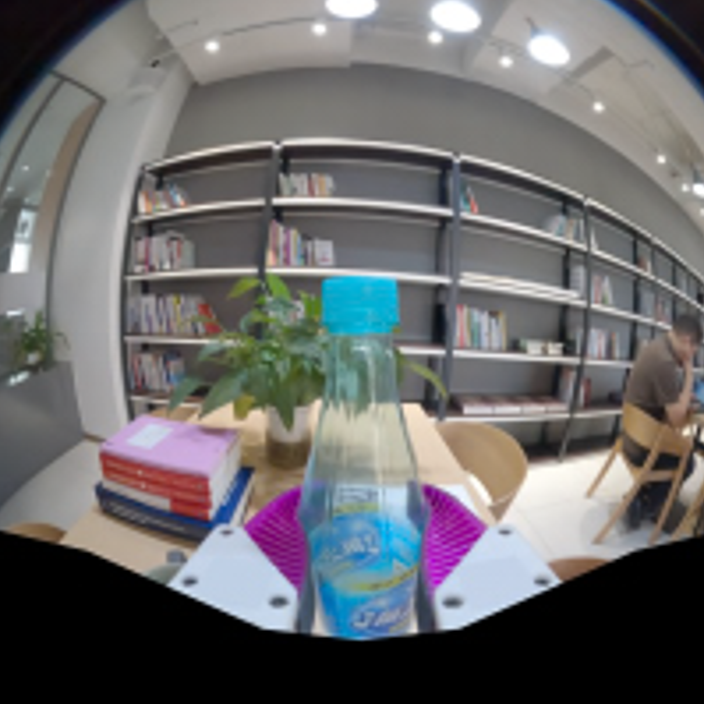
Input: What depth would a depth sensor at the camera report for the spot at pixel (196,341)? Round it.
Output: Roughly 6 feet.
Input: Tell me the depth offset from the spot at pixel (454,613) to the spot at pixel (433,263). Round it.
Output: Roughly 6 feet.
Input: Give the depth of the spot at pixel (214,132) relative to the camera. Round it.
Output: Roughly 6 feet.
Input: How far is the spot at pixel (401,217) from where the picture was taken? Round it.
Output: Roughly 6 feet.
Input: What is the distance between the camera and the spot at pixel (387,249)? Round it.
Output: Roughly 6 feet.
